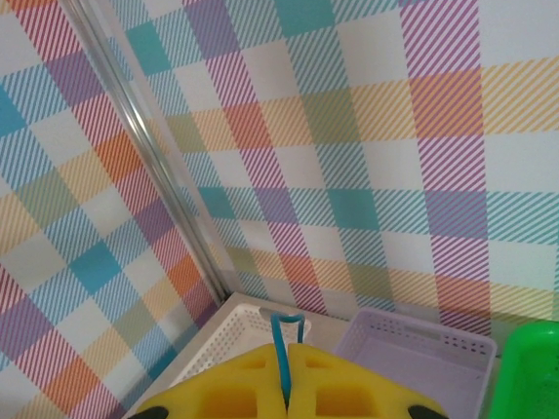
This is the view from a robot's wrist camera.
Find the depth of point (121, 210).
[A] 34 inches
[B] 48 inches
A
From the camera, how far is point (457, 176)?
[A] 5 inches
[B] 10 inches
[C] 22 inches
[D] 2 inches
C
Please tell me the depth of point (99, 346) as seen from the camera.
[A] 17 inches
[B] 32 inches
B
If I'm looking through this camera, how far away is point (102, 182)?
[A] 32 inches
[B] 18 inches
A
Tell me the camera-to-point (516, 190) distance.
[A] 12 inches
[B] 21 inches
B
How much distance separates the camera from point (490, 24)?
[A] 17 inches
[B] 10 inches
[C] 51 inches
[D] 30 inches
A
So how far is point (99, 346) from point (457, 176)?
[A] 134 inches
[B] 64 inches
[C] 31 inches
C
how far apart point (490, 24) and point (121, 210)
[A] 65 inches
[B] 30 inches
B
